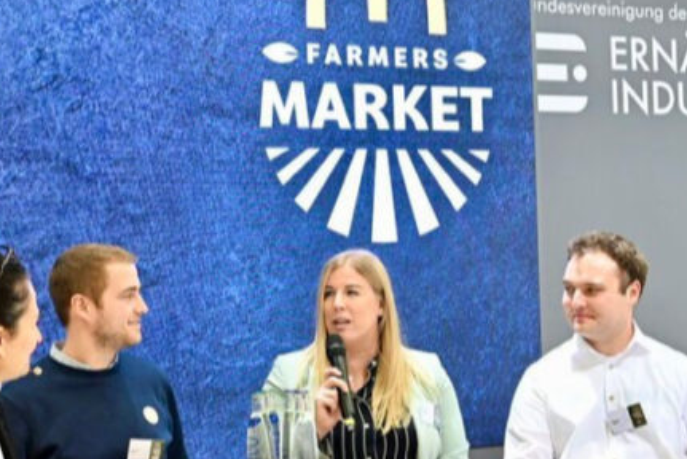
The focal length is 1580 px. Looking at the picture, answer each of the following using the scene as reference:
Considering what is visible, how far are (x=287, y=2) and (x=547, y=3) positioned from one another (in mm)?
1081

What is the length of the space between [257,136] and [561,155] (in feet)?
4.02

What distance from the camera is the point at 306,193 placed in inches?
162

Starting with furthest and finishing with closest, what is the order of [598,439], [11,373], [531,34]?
1. [531,34]
2. [598,439]
3. [11,373]

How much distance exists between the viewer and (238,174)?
403 cm

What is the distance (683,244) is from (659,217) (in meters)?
0.13

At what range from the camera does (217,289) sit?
3.97 m

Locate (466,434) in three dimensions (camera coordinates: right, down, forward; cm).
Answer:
(32, 54, 416)

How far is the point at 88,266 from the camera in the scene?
11.6ft

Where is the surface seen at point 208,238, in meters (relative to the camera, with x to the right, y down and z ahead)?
(-0.34, 0.02, 3.98)

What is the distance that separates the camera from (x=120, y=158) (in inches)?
153

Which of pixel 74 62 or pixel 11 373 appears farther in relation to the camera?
pixel 74 62

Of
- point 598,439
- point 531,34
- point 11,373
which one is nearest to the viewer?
point 11,373

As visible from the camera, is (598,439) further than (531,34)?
No

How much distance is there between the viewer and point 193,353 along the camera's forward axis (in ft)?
12.9

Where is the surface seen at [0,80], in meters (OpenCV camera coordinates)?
(-0.80, -0.35, 3.76)

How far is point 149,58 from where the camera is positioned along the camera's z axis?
3941mm

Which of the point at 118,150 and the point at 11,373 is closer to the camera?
the point at 11,373

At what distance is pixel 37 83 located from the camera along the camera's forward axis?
12.5 ft

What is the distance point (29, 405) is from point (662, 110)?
250 centimetres

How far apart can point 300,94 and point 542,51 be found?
41.8 inches

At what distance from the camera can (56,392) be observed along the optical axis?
135 inches

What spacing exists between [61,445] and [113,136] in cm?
86
